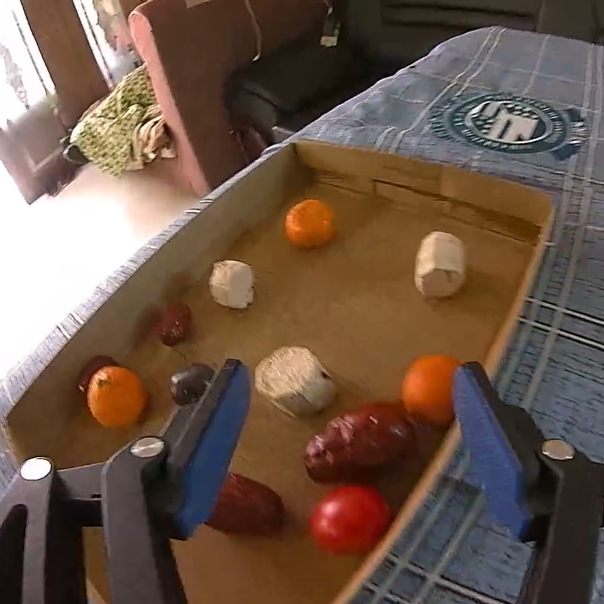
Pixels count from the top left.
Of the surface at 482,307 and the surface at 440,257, the surface at 440,257 is higher.
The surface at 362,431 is three centimetres above the table.
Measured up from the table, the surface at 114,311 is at two centimetres.
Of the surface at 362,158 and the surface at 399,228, the surface at 399,228 is lower.
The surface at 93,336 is two centimetres above the table.
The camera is eighteen centimetres above the table.
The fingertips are seven centimetres off the table.
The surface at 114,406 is two centimetres above the table.
